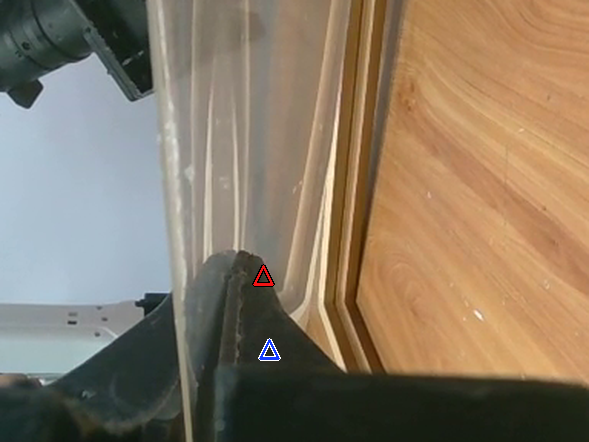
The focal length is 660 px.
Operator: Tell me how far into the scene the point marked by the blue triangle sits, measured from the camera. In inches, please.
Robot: 3.5 inches
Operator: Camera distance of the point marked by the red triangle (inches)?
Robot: 5.0 inches
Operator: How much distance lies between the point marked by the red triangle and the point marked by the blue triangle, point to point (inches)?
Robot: 1.5 inches
